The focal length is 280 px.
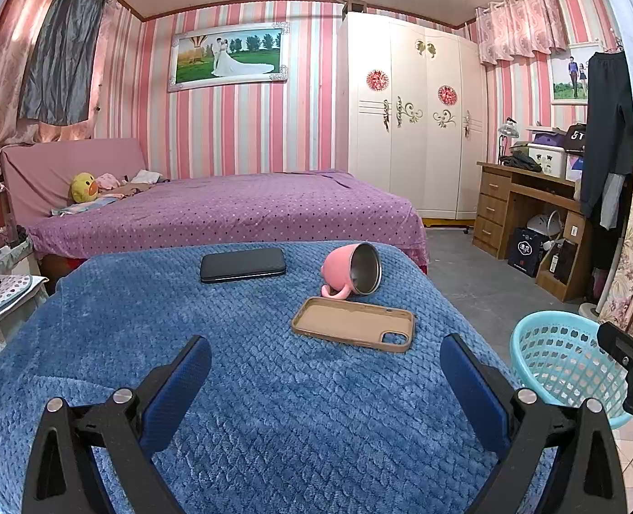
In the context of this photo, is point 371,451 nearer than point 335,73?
Yes

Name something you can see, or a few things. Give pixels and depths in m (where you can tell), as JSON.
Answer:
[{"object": "blue blanket", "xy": [279, 425], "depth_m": 0.211}, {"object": "tipped pink mug", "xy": [354, 270]}, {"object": "black phone", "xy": [243, 264], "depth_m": 0.491}, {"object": "tan phone case", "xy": [354, 323], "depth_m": 0.351}, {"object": "purple bed", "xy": [233, 211], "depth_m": 1.116}, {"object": "white wardrobe", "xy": [415, 121], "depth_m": 2.334}]

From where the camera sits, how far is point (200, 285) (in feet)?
1.465

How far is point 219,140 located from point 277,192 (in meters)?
1.820

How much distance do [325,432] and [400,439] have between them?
0.212 ft

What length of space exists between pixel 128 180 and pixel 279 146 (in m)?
1.648

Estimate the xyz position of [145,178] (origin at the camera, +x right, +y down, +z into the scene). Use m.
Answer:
(-1.773, -0.816, 2.444)

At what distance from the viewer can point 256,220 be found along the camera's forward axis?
1093mm

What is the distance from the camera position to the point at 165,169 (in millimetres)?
2757

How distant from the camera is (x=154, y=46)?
84.69 inches

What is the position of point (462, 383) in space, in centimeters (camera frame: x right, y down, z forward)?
(5.2, 4.6, 8.4)

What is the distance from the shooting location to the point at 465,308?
128.9 centimetres

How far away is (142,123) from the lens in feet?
8.205

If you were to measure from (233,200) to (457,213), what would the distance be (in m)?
2.385

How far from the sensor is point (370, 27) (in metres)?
1.960

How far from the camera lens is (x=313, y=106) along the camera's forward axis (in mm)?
2744

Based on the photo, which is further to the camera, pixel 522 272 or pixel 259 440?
pixel 522 272

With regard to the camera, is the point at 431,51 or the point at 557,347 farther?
the point at 431,51
